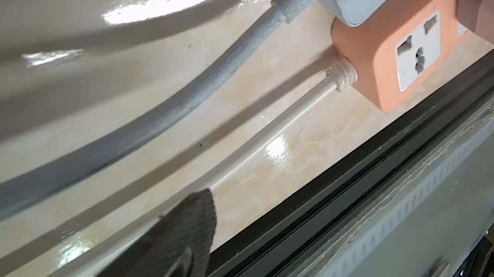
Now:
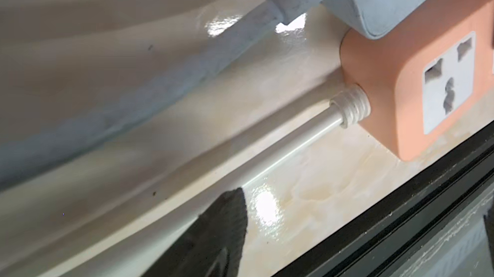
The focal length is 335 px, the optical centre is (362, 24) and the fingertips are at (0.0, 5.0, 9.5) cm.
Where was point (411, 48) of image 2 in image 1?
[384, 31]
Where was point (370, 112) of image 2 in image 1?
[357, 78]
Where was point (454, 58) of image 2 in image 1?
[422, 33]
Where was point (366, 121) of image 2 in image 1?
[355, 84]
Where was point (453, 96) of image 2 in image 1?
[424, 60]
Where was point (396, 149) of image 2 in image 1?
[378, 104]
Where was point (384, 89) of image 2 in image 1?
[366, 63]
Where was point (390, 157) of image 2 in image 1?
[375, 108]
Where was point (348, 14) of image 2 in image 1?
[334, 9]
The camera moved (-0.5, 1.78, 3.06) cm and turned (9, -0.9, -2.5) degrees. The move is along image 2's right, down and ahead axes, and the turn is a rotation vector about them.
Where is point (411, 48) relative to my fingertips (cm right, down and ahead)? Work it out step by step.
Same point in image 1: (384, 31)
Lens distortion: small
With the camera's turn undone = (384, 31) rotated by (-9, 0.9, 2.5) degrees = (388, 85)
Shift in y = 85 - 48 = 37 px
Pixels from centre = 85 - 24 = 61 px
Depth = (focal length * move down - pixels from centre * move ahead) / shift = (335 * 1.78 - 61 * 3.06) / 37 = (596.3 - 186.66) / 37 = 409.64 / 37 = 11.1 cm
Right of the camera = (x - centre x) * depth / focal length = (411 - 362) * 11.1 / 335 = 1.6 cm
Down from the camera = (y - centre y) * depth / focal length = (48 - 24) * 11.1 / 335 = 0.8 cm
From the fingertips = (right, down, depth) - fingertips = (1.6, 0.8, 11.1) - (0.0, 5.0, 9.5) = (1.6, -4.2, 1.6) cm
Is that point where the fingertips would close? no
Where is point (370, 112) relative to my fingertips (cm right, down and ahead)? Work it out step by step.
Same point in image 1: (357, 78)
Lens distortion: small, but non-square pixels can throw off triangulation
Depth by eye ≈ 12.9 cm
Right of the camera ≈ 0.3 cm
Down from the camera ≈ 3.2 cm
From the fingertips = (right, down, depth) - fingertips = (0.3, 3.2, 12.9) - (0.0, 5.0, 9.5) = (0.3, -1.8, 3.4) cm
Is that point where the fingertips would close? no
